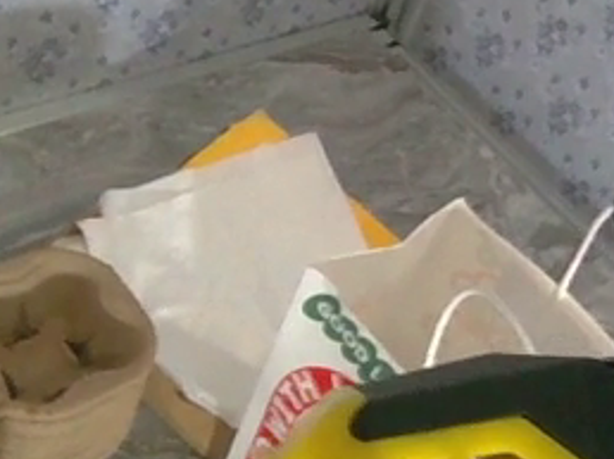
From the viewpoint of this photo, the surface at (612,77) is 905 millimeters away.
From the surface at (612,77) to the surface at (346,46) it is 290 millimeters.
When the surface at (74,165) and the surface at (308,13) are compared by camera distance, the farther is the surface at (308,13).
